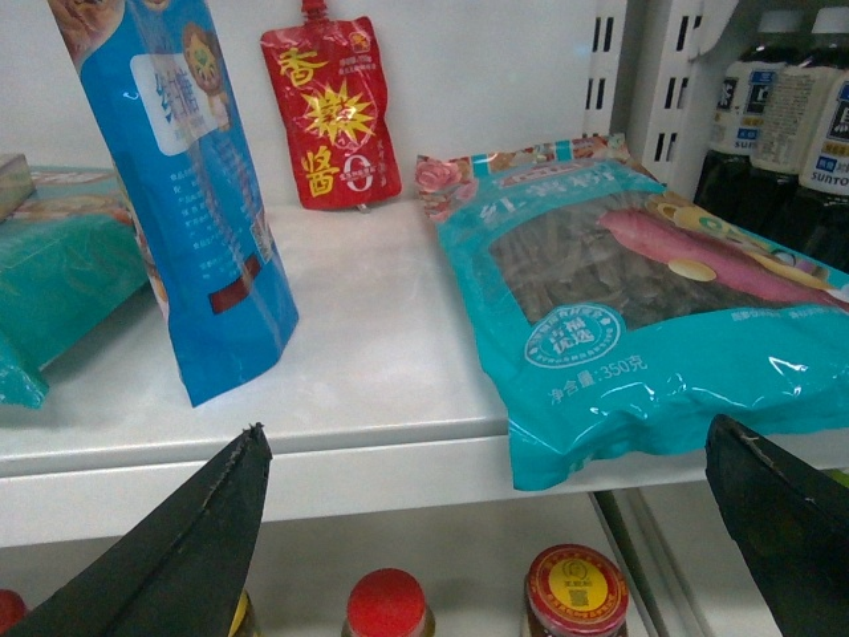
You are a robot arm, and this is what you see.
**Question:** In which lateral direction, left or right, does the teal snack bag at (637, 319) sit relative to the gripper?
**Answer:** right

**Question:** How far must I push the gripper forward so the fingertips line up with the teal snack bag at (637, 319)? I need it in millimetres.
**Answer:** 125

**Question:** Which is closer to the gripper's fingertips, the blue upright bag at (200, 201) or the red sauce pouch at (332, 120)?
**Answer:** blue upright bag

